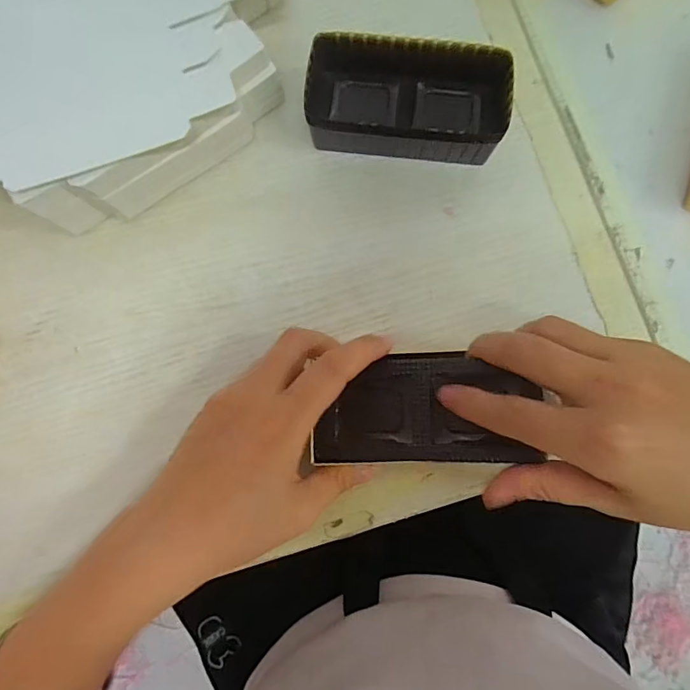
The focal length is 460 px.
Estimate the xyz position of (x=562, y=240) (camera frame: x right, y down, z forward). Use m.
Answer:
(0.131, -0.063, 0.280)

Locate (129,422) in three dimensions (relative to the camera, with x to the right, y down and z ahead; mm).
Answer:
(-124, 45, 268)

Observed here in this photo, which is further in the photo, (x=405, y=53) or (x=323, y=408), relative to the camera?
(x=405, y=53)

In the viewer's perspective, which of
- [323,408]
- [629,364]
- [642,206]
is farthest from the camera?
[642,206]

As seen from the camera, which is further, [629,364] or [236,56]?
[236,56]

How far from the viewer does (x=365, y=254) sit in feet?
0.92

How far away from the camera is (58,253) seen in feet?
0.92

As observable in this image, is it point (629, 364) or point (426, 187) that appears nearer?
point (629, 364)

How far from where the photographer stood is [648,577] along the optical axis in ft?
3.01

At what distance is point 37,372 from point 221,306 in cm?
11.3

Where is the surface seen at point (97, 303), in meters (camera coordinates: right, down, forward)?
(-0.148, -0.025, 0.278)

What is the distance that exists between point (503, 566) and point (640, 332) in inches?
8.90

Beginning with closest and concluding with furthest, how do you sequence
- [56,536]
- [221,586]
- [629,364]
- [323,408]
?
[629,364], [323,408], [56,536], [221,586]

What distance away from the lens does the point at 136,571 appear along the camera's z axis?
19.2 centimetres

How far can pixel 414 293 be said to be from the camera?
27.7cm

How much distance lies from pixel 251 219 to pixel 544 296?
7.19 inches

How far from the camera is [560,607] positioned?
1.228 ft

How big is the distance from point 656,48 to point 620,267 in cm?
15.3

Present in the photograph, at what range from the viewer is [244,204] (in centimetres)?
28.8

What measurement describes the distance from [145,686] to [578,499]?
3.402 ft

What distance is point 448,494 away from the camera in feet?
0.84

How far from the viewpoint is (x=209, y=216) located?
0.29 meters

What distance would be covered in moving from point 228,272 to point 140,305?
5.5 cm
